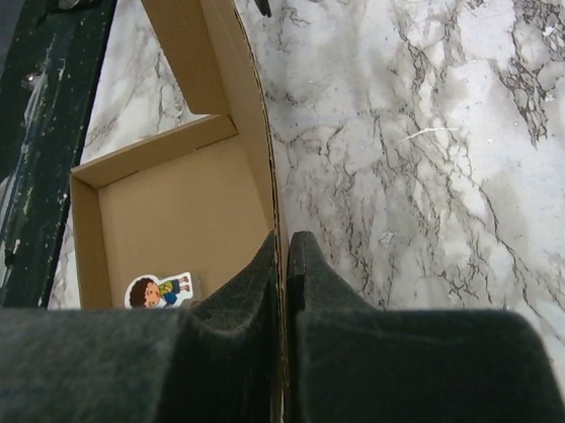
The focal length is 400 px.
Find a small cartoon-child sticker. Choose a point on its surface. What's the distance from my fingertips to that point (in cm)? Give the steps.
Where the fingertips would meet: pixel (291, 238), depth: about 14.9 cm
Small cartoon-child sticker: pixel (149, 292), depth: about 27.5 cm
Ahead = object depth - fingertip depth = 27.5 - 14.9 = 12.6 cm
Right of the fingertips: about -10.5 cm
Down from the fingertips: about 5.4 cm
Distance = sqrt(ahead^2 + right^2 + down^2) = sqrt(12.6^2 + (-10.5)^2 + 5.4^2) = 17.3 cm
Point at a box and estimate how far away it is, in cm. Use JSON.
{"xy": [184, 199], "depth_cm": 31.2}
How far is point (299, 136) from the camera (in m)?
0.313
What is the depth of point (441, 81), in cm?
29.6
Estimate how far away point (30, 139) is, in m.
0.392
